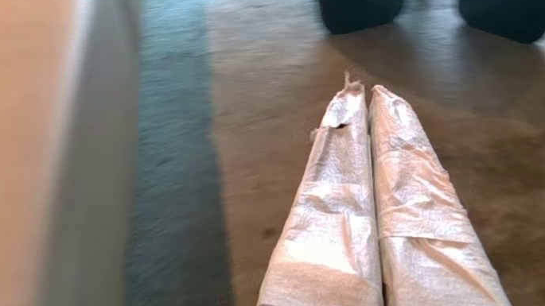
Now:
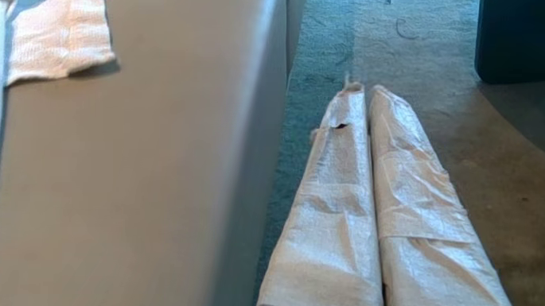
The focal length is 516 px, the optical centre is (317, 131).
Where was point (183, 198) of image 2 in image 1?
[17, 131]
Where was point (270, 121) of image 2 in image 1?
[110, 77]
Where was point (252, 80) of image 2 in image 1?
[78, 35]
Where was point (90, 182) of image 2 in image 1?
out of view
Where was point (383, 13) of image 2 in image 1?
out of view
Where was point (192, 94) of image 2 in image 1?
[18, 51]
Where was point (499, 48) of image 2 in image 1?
[334, 0]
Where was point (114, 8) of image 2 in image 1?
out of view
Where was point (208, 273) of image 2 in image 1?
[49, 184]
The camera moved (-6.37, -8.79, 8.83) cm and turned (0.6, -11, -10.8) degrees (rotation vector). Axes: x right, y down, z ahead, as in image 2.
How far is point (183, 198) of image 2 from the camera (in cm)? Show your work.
Match in image 1: (17, 131)
Lens distortion: small
Without the rotation = (17, 131) rotated by (-0.6, 11, 10.8) degrees = (141, 94)
Disparity in y = 94 - 198 = -104 px
Pixels from centre = 94 - 131 = -37 px
Depth = (focal length * move down - pixels from centre * move ahead) / disparity = (516 * (-8.79) - (-37) * 8.83) / (-104) = (-4535.64 - (-326.71)) / (-104) = -4208.93 / (-104) = 40.5 cm
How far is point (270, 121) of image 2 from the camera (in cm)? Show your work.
Match in image 1: (110, 77)
Lens distortion: small
Without the rotation = (110, 77) rotated by (-0.6, 11, 10.8) degrees = (230, 58)
Disparity in y = 58 - 121 = -63 px
Pixels from centre = 58 - 131 = -73 px
Depth = (focal length * move down - pixels from centre * move ahead) / disparity = (516 * (-8.79) - (-73) * 8.83) / (-63) = (-4535.64 - (-644.59)) / (-63) = -3891.05 / (-63) = 61.8 cm
